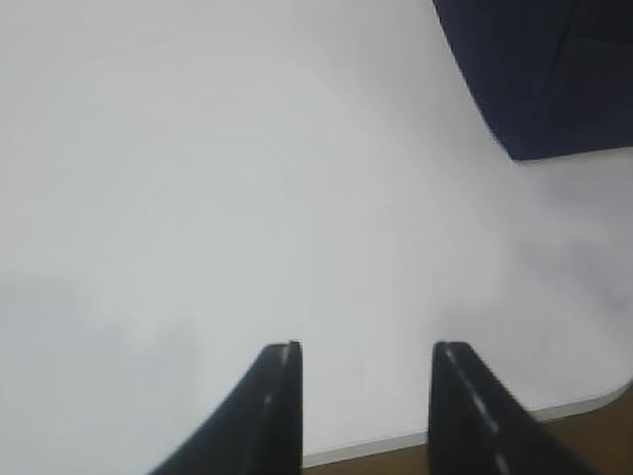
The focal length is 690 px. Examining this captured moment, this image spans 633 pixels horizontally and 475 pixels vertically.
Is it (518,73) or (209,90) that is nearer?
(518,73)

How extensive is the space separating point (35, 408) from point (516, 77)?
320mm

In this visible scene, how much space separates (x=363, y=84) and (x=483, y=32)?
0.364ft

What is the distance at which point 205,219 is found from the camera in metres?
0.440

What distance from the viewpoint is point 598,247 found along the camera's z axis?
399mm

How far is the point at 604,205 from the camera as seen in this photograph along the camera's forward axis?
1.368ft

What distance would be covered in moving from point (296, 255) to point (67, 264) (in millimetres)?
138

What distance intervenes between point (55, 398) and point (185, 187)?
5.98 inches

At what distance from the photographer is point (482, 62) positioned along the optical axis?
43.5cm

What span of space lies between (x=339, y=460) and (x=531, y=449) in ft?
0.913

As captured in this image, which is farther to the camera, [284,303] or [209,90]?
[209,90]

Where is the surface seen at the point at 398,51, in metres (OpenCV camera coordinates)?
(0.063, -0.143, 0.523)

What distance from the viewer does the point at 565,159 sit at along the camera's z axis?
1.451 ft

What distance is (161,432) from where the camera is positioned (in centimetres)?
36.0

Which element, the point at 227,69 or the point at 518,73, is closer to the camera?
the point at 518,73

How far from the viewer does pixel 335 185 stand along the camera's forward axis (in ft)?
1.467

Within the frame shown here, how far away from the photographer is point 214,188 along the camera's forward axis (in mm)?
455

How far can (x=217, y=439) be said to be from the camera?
0.284ft

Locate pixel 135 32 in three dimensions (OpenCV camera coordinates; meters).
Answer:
(-0.147, -0.166, 0.564)

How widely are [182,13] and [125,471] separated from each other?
0.377m

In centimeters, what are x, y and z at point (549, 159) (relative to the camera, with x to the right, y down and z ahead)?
(15.3, -5.1, 44.3)
